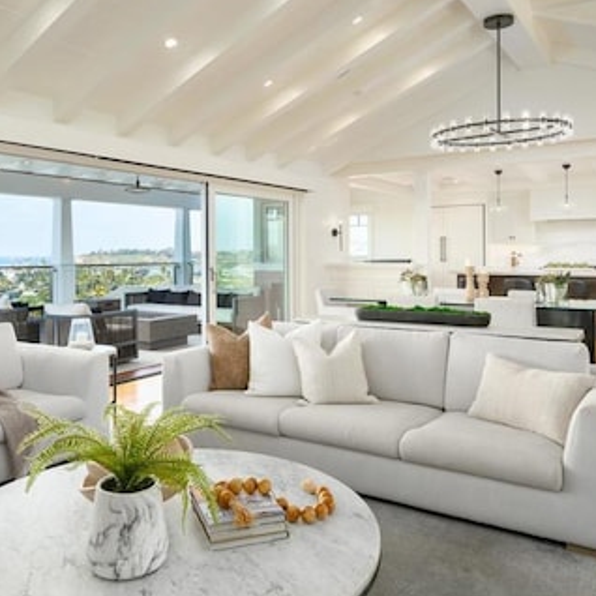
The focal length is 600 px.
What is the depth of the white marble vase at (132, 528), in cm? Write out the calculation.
Edges: (113, 477), (113, 581)
True size: about 28.2 cm
Size in pixels = 581 - 477 = 104 px
Depth = focal length * true size / size in pixels = 600 * 28.2 / 104 = 162.7 cm
